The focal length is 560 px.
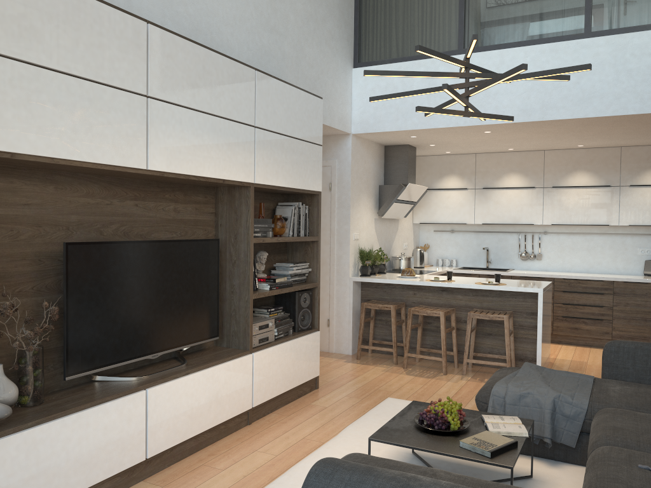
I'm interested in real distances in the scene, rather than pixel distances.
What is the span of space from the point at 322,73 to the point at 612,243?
14.2ft

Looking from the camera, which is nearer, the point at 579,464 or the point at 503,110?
the point at 579,464

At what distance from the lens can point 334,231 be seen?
6197mm

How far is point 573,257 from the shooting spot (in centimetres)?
730

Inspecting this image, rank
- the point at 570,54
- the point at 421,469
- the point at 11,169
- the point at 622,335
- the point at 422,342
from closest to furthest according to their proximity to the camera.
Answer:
the point at 421,469 < the point at 11,169 < the point at 570,54 < the point at 422,342 < the point at 622,335

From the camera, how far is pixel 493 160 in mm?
7427

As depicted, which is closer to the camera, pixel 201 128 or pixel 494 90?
pixel 201 128

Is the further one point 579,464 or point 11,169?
point 579,464

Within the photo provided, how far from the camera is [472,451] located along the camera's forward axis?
2.68 meters

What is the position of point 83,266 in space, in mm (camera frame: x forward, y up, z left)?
(2904, -116, 1246)

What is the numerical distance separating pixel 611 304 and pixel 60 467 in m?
6.07

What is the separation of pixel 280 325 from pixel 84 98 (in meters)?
2.29

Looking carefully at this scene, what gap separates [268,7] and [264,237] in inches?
76.3

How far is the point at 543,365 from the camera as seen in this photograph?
5.40 meters

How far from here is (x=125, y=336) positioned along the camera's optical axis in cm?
316

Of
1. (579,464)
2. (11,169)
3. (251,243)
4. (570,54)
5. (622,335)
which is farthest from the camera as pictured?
(622,335)

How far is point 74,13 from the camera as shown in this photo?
259 cm

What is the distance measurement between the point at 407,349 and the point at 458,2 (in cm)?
347

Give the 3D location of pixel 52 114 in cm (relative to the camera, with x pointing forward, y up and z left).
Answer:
(250, 57, 121)

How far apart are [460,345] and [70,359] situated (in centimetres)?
403

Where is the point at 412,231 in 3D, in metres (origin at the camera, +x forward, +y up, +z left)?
(7.98, 0.18, -1.24)

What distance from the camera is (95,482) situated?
2.76 meters

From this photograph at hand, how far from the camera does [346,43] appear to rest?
5.92 m
